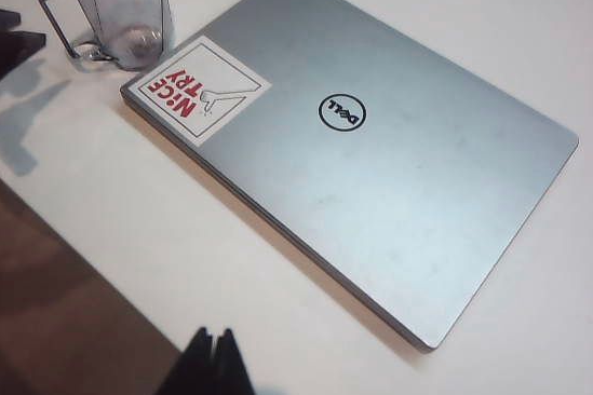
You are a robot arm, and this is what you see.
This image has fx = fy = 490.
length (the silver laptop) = 31.9 cm.
